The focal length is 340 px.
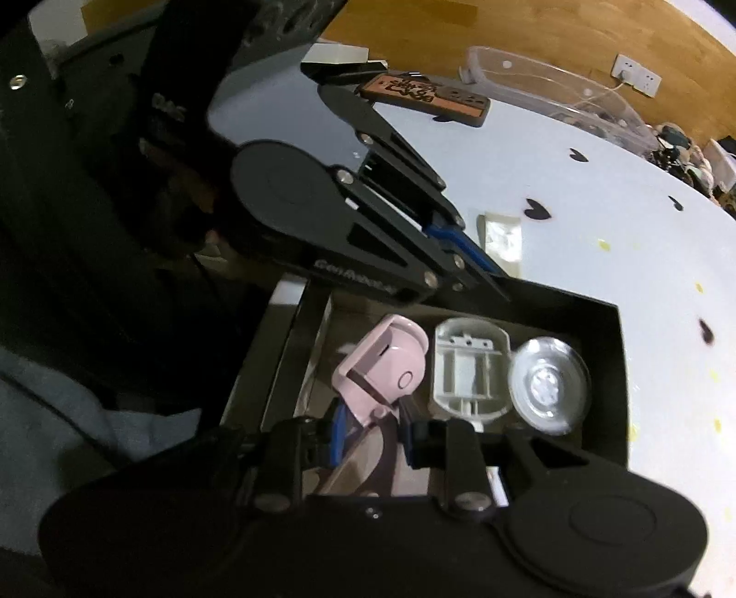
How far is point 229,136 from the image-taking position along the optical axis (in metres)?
0.100

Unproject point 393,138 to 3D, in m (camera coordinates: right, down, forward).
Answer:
(0.009, -0.095, 0.161)

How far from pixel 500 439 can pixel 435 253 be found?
0.271 ft

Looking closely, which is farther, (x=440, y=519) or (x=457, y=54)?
(x=457, y=54)

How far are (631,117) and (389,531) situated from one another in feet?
2.719

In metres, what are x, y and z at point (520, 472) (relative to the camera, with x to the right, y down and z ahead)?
(0.033, 0.036, 0.069)

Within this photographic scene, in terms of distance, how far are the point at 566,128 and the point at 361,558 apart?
534mm

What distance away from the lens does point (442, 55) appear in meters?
0.786

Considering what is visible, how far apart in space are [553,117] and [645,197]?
19.9 centimetres

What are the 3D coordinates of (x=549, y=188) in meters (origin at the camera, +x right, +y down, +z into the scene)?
(0.183, -0.138, 0.308)

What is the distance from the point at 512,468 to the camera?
0.075 m

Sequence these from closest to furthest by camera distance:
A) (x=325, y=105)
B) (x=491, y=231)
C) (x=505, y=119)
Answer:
(x=325, y=105) → (x=491, y=231) → (x=505, y=119)

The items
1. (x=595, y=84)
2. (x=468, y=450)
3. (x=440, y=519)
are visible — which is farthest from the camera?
(x=595, y=84)

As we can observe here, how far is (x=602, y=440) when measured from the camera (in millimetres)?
150

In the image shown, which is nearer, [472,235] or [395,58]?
[472,235]

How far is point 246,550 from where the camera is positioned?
4.2cm

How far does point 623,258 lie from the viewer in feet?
0.889

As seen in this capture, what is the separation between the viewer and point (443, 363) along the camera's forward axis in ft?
0.652

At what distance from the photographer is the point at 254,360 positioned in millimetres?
218

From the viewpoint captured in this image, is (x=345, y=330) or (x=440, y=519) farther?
(x=345, y=330)

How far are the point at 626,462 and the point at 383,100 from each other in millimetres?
438

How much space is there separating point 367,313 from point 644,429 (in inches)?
9.28

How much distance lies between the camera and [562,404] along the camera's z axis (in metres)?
0.173
